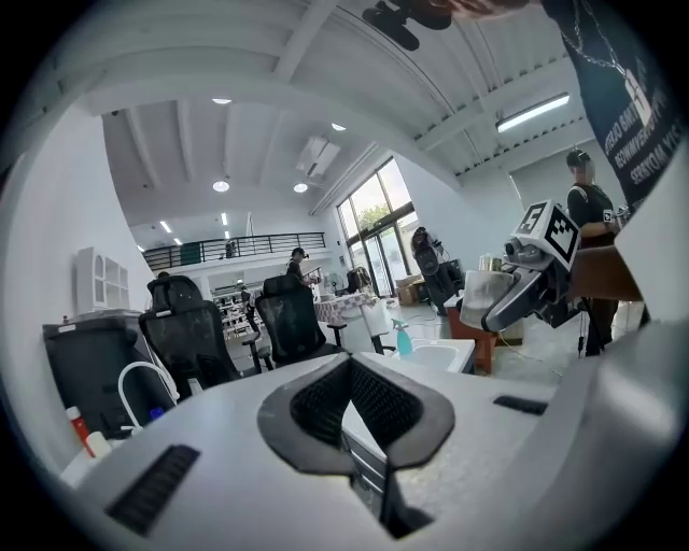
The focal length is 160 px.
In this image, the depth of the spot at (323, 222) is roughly 7.6 metres.
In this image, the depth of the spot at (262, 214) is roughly 6.4 metres.
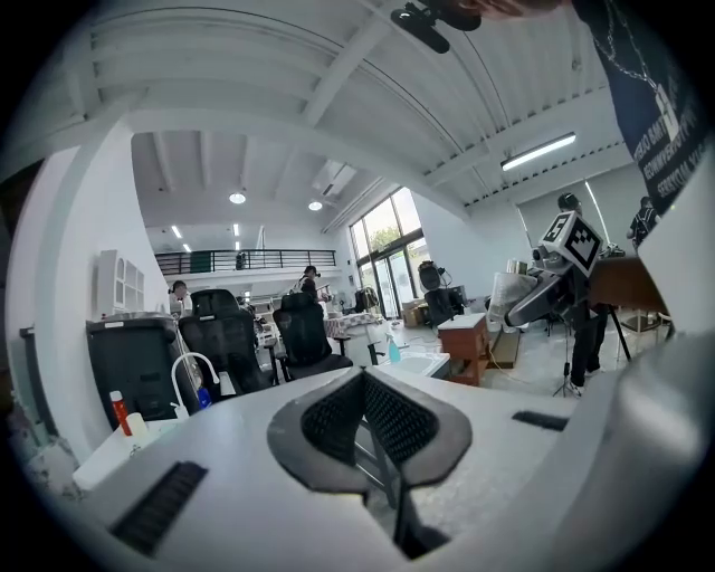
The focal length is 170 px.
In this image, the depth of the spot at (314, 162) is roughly 5.0 metres.
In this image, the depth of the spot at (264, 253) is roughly 6.6 metres.
